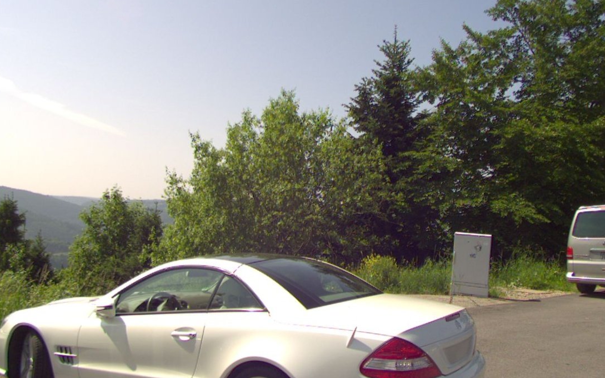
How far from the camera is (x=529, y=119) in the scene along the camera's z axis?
15.2m

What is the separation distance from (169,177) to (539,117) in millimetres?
11667

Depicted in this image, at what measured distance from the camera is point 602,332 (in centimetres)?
810

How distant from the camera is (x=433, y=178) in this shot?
65.2 ft

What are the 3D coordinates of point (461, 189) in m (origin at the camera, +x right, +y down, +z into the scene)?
(4.74, 0.03, 17.07)

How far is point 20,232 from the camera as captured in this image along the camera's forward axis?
33119 mm

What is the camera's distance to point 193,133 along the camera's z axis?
56.6 feet

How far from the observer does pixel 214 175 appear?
17.0 m

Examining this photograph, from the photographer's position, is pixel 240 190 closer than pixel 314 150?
No

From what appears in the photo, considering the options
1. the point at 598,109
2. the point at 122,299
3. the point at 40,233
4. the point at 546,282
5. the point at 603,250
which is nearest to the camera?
the point at 122,299

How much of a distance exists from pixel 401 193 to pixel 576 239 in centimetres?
685

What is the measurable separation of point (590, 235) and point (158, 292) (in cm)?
1075

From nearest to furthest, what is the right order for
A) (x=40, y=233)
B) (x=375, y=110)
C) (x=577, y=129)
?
1. (x=577, y=129)
2. (x=375, y=110)
3. (x=40, y=233)

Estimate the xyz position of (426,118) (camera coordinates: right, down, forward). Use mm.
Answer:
(4418, -2432, 20539)

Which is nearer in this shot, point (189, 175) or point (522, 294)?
point (522, 294)

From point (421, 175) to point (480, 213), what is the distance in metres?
3.17

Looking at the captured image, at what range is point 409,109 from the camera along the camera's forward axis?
19689mm

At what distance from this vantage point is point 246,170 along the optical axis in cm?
1747

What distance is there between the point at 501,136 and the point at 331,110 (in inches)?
220

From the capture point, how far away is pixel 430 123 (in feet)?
64.9

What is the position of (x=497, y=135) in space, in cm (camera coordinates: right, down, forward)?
(611, -160, 1813)

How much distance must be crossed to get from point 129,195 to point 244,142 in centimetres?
1250

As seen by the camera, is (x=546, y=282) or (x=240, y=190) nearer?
(x=546, y=282)
